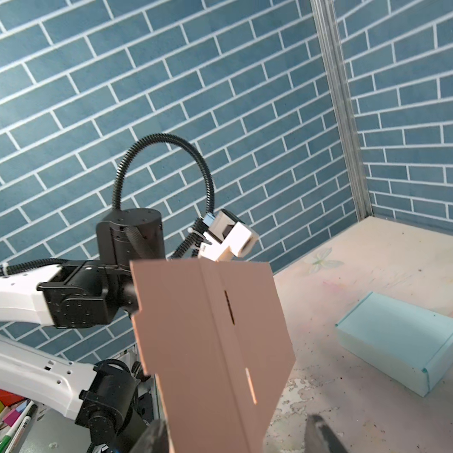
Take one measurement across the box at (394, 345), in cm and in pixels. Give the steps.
Real size ~ 11.4 cm
Edges: (380, 370), (419, 307)
Size in the image = sqrt((419 - 380)**2 + (370 - 307)**2) = 74 px
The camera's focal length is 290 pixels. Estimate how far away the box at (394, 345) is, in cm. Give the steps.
Depth = focal length * real size / size in the image = 290 * 11.4 / 74 = 44.7 cm
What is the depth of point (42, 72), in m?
0.56
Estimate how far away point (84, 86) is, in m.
0.59
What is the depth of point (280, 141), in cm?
76.5
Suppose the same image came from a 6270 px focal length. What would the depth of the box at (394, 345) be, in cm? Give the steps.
Depth = focal length * real size / size in the image = 6270 * 11.4 / 74 = 965.9 cm
